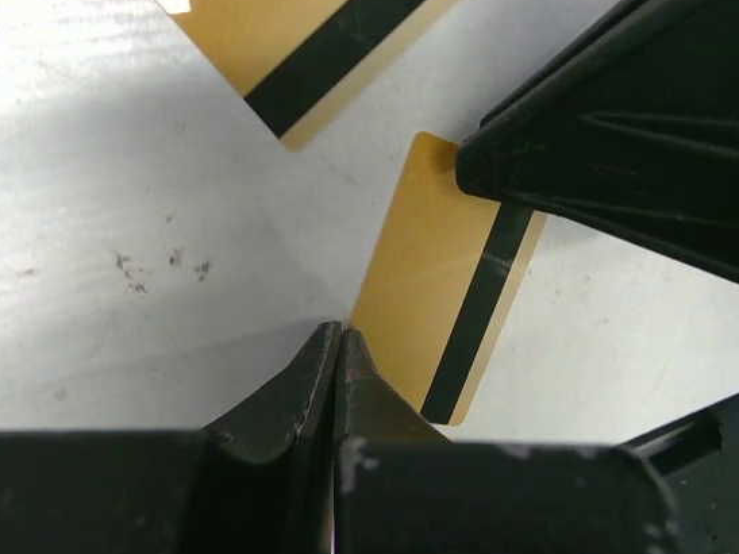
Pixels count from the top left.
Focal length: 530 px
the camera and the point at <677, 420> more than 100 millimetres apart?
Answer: yes
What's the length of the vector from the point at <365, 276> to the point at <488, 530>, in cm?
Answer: 12.1
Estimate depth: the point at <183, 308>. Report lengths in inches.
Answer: 5.3
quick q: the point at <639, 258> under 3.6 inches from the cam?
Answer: no
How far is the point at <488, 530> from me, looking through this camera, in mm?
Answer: 30
